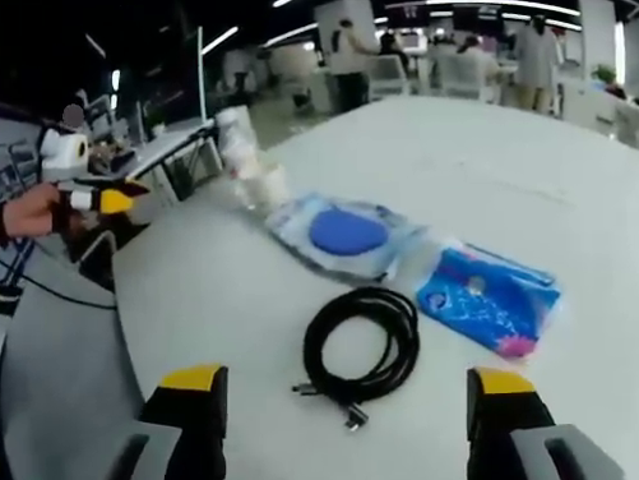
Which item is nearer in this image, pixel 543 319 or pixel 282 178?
pixel 543 319

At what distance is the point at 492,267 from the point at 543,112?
2.879 meters

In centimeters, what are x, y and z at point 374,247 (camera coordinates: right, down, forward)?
(6.3, 0.8, 30.8)

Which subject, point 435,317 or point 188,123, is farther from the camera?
point 188,123

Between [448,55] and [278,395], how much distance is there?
2.966 metres

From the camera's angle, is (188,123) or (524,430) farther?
(188,123)

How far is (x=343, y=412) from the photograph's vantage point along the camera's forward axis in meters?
0.182

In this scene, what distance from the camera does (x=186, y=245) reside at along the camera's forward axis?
1.421 ft

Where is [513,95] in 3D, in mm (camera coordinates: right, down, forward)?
(1929, -1493, 1921)

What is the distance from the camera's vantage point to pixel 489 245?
0.902 feet

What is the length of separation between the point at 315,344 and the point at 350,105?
3.371 meters

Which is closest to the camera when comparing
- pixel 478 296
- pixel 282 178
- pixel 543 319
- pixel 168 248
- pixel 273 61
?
pixel 543 319

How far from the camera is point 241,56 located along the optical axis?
3.609 m

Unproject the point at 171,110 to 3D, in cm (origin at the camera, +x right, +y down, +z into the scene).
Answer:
(-44.3, -37.8, 64.4)

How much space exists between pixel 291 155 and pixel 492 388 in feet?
2.124

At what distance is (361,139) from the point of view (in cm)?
63.4

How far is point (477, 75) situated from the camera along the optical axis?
6.154 ft

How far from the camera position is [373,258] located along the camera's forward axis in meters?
0.296

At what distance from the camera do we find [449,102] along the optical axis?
826 millimetres

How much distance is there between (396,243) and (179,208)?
0.506 m

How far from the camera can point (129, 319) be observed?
32.1 centimetres

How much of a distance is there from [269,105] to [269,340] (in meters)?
4.397

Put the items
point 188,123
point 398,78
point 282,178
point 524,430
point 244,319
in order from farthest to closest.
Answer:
point 398,78 > point 188,123 > point 282,178 > point 244,319 > point 524,430
